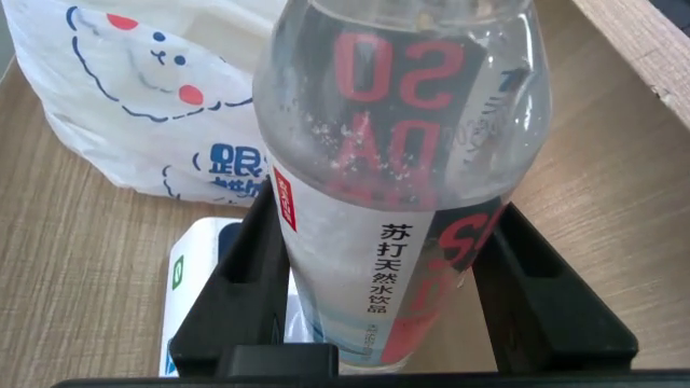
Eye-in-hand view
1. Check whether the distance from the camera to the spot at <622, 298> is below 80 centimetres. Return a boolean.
true
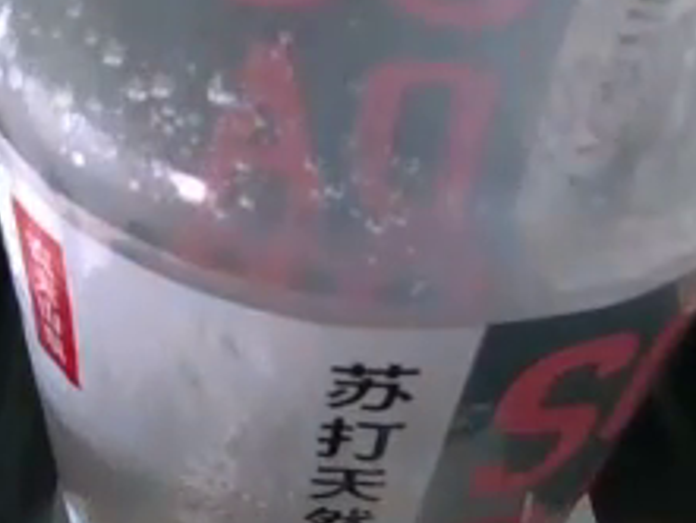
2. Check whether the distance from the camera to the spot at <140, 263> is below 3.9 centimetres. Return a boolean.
false
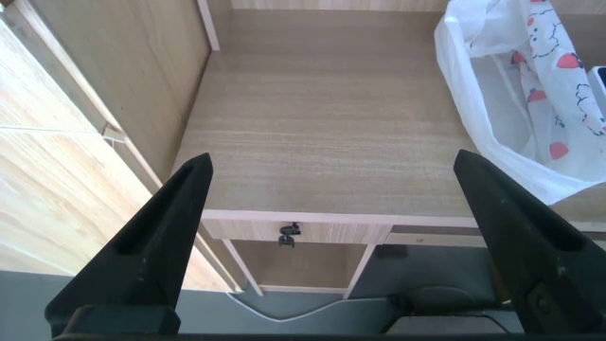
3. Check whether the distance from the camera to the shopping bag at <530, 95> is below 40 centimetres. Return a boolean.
false
